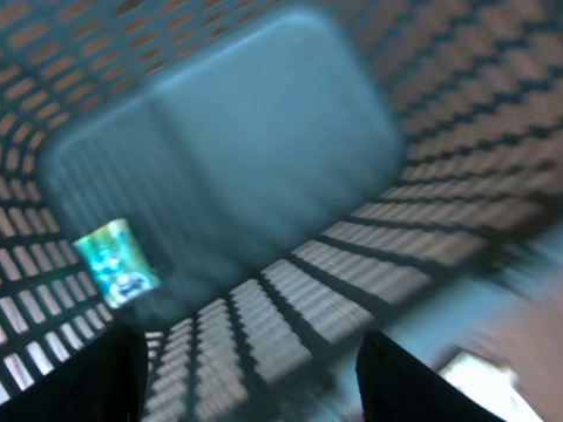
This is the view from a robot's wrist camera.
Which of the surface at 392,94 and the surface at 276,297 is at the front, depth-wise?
surface at 276,297
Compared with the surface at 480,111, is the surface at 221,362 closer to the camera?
yep
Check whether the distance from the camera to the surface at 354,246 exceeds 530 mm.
nope
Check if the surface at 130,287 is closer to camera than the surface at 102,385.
nope
